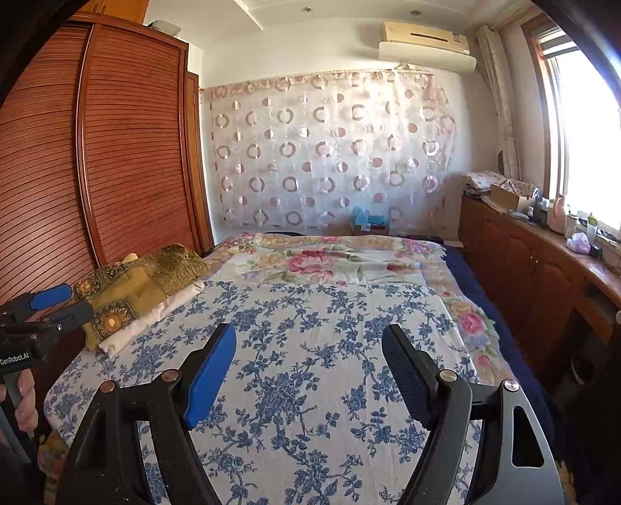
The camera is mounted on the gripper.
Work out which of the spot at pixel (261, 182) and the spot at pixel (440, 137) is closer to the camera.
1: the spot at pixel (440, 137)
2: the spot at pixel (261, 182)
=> 1: the spot at pixel (440, 137)
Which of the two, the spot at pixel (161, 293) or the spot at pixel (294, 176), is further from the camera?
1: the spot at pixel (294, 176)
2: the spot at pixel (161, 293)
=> 1: the spot at pixel (294, 176)
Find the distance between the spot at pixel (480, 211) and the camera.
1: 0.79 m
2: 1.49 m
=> 2: 1.49 m
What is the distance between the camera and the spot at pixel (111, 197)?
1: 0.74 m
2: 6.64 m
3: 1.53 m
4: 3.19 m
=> 1: 0.74 m
